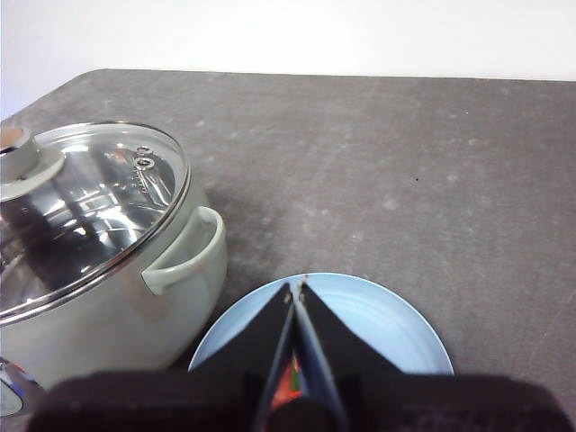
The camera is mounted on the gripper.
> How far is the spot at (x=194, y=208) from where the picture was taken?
31.6 cm
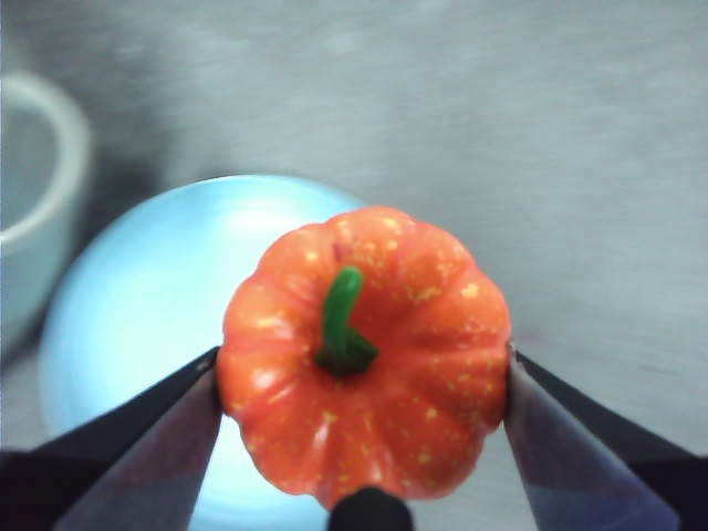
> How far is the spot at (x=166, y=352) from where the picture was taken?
27.3 cm
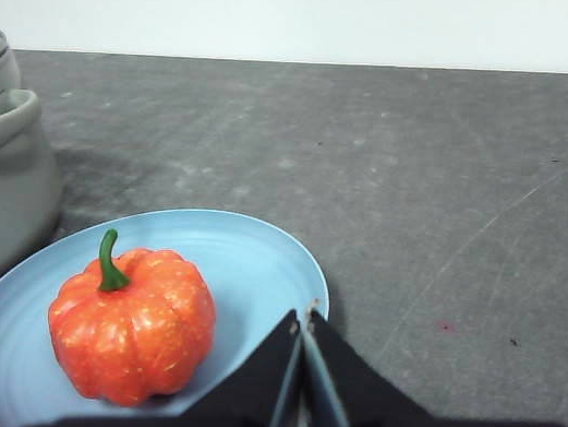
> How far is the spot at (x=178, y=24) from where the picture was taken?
79.5 cm
